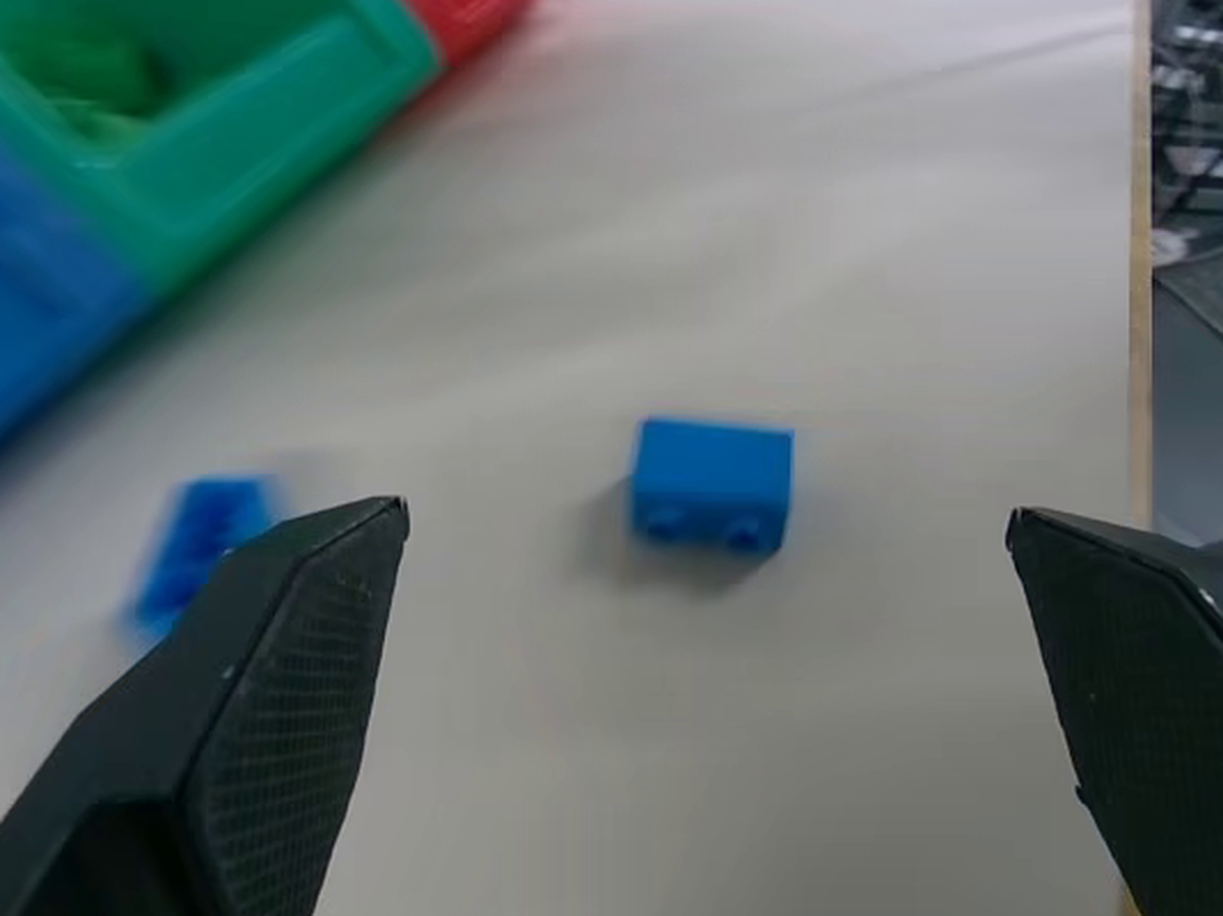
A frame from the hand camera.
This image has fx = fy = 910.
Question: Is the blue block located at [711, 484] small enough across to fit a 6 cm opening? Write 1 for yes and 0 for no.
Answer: 1

